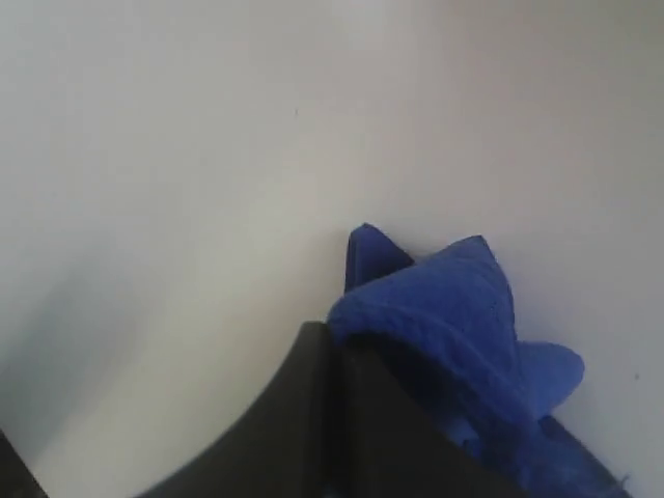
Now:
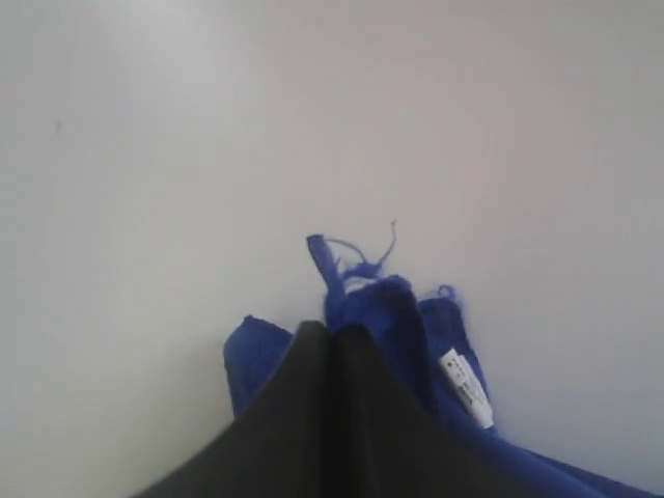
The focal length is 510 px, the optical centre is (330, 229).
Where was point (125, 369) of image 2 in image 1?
[291, 246]
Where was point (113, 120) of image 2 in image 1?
[310, 120]
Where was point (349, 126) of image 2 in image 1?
[428, 151]
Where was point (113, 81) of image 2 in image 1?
[314, 98]
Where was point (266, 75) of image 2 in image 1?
[393, 112]
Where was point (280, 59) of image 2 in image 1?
[403, 104]
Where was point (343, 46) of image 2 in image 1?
[439, 104]
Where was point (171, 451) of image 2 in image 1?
[304, 287]
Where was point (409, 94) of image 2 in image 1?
[466, 141]
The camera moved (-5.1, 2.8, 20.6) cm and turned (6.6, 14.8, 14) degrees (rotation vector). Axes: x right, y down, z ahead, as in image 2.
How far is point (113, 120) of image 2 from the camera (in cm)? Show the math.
In image 1: (310, 120)
Lens distortion: small
Without the rotation = (310, 120) rotated by (-6.6, -14.8, -14) degrees = (156, 201)
Parallax in y = 201 - 120 = 81 px
Pixels from centre = 201 - 229 = -28 px
Depth = (focal length * move down - pixels from centre * move ahead) / parallax = (510 * 2.8 - (-28) * 20.6) / 81 = (1428 - (-576.8)) / 81 = 2004.8 / 81 = 24.8 cm
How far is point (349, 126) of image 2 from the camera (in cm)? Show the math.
In image 1: (428, 151)
Lens distortion: small
Without the rotation = (428, 151) rotated by (-6.6, -14.8, -14) degrees = (282, 206)
Parallax in y = 206 - 126 = 80 px
Pixels from centre = 206 - 229 = -23 px
Depth = (focal length * move down - pixels from centre * move ahead) / parallax = (510 * 2.8 - (-23) * 20.6) / 80 = (1428 - (-473.8)) / 80 = 1901.8 / 80 = 23.8 cm
